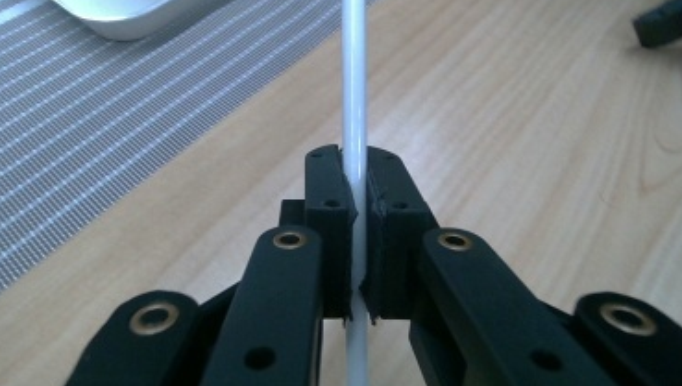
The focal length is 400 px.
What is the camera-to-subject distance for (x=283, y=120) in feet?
0.629

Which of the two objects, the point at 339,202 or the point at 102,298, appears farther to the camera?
the point at 102,298

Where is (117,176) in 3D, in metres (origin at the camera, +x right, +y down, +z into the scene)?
(-0.099, -0.007, 0.173)

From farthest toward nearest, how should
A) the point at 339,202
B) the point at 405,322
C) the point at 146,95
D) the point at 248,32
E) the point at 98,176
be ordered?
the point at 248,32 → the point at 146,95 → the point at 98,176 → the point at 405,322 → the point at 339,202

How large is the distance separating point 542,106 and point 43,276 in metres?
0.234

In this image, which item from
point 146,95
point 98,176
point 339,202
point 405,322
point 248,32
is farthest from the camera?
point 248,32

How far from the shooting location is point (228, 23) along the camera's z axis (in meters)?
0.226

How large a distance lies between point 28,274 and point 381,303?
0.474ft

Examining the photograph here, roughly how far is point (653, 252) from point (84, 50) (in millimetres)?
288

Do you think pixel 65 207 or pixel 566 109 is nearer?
pixel 65 207

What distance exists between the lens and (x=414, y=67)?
0.213 metres

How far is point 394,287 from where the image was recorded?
0.282 ft

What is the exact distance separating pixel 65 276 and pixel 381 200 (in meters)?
0.135

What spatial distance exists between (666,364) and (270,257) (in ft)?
0.190

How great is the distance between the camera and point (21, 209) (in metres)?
0.163

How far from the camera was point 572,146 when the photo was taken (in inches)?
7.47

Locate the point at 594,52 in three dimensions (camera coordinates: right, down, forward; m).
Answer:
(0.139, -0.077, 0.224)

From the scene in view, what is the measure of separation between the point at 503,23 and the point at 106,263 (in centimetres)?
23.9

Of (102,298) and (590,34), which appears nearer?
(102,298)

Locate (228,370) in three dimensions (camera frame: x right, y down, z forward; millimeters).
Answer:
(-14, 22, 49)

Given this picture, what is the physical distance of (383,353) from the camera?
0.464 feet

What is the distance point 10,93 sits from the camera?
195mm

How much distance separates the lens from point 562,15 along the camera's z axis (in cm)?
23.9
